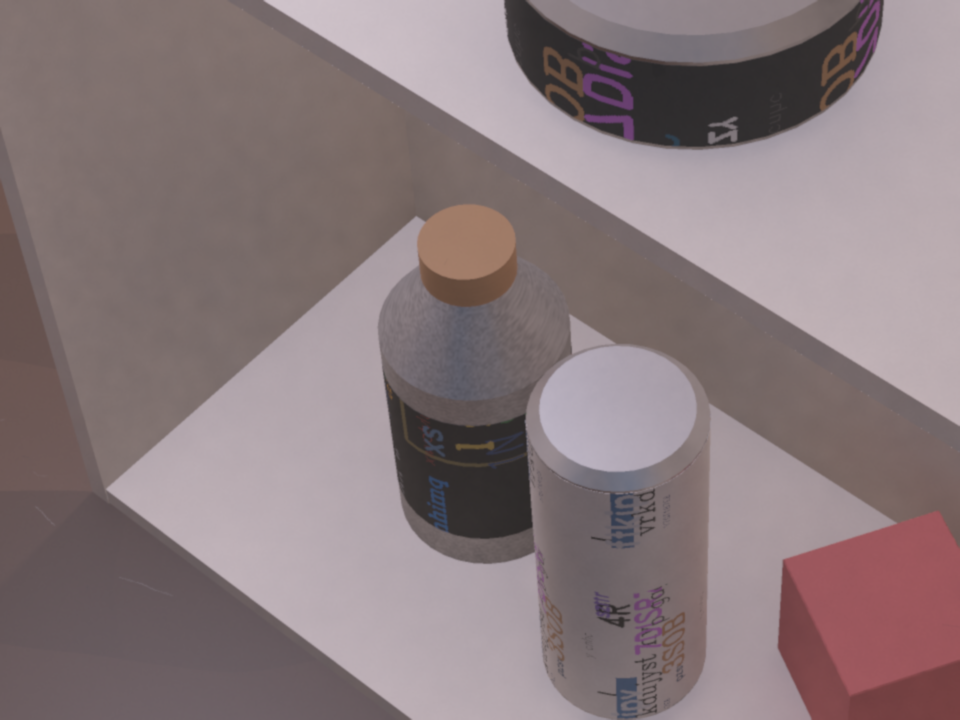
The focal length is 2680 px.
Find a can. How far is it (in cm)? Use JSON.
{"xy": [621, 527], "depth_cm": 76.7}
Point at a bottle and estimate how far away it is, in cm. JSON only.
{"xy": [468, 382], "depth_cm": 82.4}
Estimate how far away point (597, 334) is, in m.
0.95
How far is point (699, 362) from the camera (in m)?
0.92
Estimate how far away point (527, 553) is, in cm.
89.7
